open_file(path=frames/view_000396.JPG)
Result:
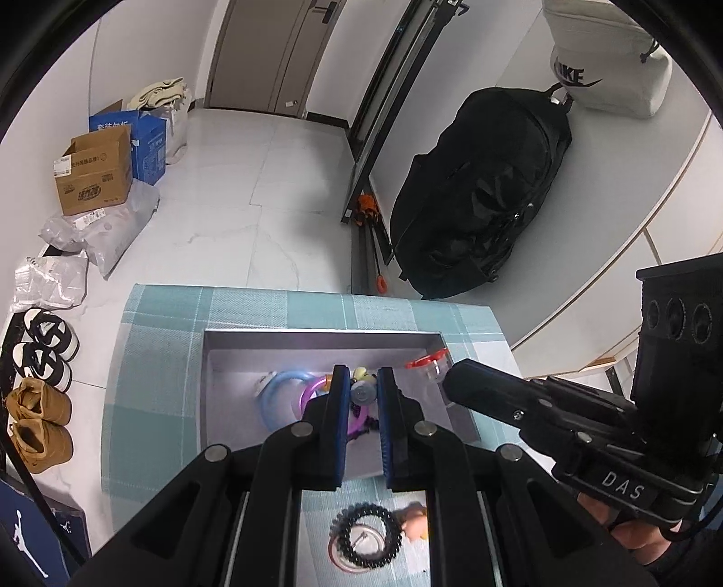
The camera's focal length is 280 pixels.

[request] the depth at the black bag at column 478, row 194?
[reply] roughly 38.5 cm
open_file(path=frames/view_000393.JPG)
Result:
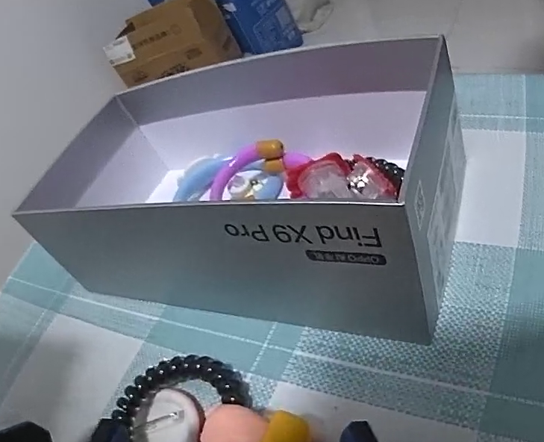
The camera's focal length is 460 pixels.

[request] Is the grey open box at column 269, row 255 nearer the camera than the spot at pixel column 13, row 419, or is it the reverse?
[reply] the grey open box at column 269, row 255
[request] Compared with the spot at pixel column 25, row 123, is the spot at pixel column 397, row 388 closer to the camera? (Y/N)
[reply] Y
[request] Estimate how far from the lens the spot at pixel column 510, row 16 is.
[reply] roughly 113.3 cm
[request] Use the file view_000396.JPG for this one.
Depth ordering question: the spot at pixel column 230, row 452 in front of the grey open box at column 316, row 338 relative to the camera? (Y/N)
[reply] Y
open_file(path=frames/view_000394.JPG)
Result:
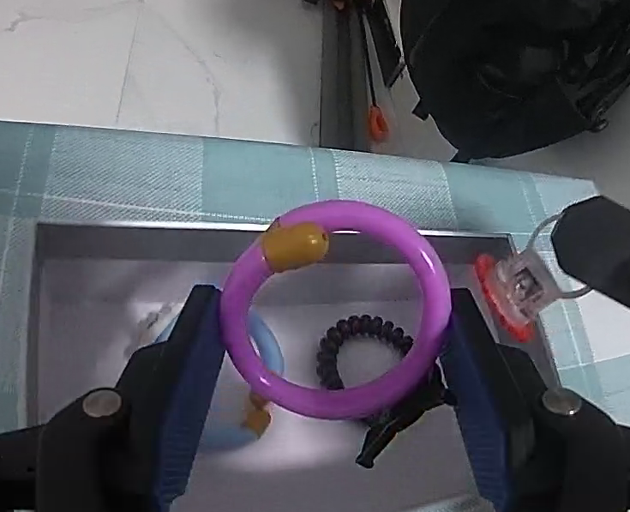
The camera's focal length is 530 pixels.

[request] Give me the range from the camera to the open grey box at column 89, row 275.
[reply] roughly 17.5 cm
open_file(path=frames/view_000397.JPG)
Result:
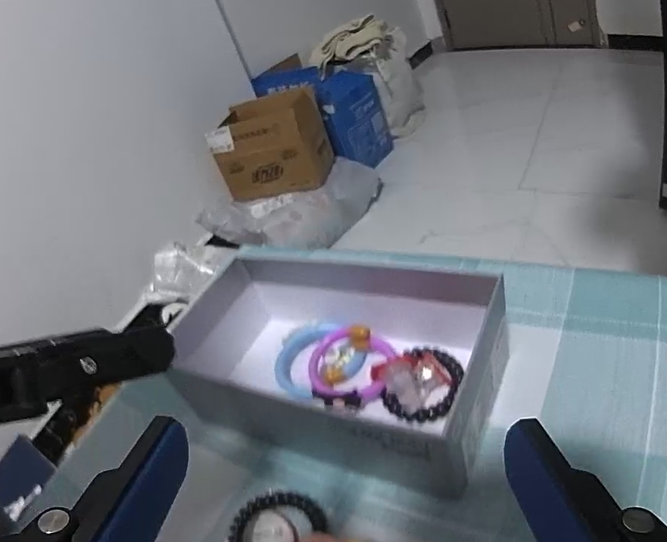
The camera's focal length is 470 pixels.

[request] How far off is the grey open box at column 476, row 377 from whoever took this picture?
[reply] roughly 19.2 cm
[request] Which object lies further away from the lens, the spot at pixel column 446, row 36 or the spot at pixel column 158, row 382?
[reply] the spot at pixel column 446, row 36
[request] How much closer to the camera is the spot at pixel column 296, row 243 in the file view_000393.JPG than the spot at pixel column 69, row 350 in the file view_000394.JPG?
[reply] 5.6 cm
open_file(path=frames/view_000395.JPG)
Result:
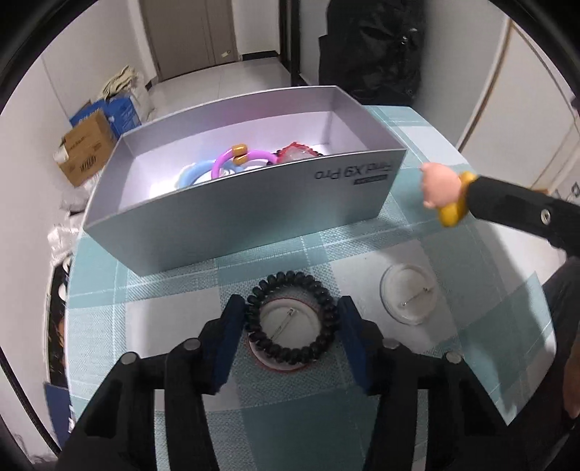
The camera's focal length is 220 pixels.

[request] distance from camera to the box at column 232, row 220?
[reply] roughly 11.3 cm
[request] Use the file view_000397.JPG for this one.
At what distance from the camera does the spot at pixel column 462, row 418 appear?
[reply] roughly 18.1 cm
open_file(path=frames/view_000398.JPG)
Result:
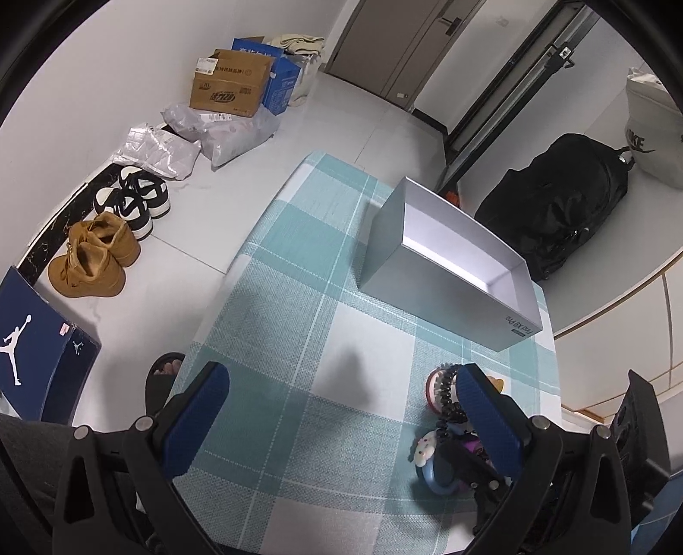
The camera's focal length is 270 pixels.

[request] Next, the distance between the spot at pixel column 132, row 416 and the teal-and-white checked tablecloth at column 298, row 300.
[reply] roughly 51.9 cm
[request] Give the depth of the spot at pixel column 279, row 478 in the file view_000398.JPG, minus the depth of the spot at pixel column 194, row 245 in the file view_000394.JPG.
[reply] -5.2 cm
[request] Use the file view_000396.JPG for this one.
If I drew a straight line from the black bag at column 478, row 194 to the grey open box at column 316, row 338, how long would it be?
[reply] roughly 35.4 cm
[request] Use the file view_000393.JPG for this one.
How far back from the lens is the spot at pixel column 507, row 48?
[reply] roughly 101.4 cm
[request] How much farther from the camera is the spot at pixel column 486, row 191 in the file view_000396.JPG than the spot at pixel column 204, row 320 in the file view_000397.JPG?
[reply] 7.9 cm
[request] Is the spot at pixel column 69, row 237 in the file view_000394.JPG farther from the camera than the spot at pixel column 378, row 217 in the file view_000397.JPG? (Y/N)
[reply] N
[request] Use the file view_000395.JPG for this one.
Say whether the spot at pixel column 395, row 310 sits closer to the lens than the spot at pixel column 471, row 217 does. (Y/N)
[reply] Y
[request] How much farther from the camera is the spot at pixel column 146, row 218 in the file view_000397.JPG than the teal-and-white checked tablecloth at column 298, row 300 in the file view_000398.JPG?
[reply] 90.8 cm
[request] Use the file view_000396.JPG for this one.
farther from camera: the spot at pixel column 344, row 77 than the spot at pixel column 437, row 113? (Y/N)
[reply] Y
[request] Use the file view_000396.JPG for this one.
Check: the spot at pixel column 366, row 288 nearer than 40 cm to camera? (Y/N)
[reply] N
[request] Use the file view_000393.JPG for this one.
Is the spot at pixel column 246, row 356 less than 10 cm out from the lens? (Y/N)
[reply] N
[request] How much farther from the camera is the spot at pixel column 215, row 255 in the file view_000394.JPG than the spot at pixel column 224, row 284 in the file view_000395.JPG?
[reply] 4.8 cm
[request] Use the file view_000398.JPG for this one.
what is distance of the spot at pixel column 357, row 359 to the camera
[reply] roughly 18.4 cm
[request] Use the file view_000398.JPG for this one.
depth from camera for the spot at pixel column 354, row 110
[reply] roughly 152.1 cm
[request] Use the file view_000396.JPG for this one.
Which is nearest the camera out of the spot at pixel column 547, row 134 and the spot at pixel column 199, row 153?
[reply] the spot at pixel column 547, row 134
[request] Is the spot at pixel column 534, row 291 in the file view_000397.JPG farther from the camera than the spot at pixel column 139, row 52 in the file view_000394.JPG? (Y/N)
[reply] N
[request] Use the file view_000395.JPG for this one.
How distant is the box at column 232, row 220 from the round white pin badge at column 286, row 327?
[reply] roughly 6.4 cm
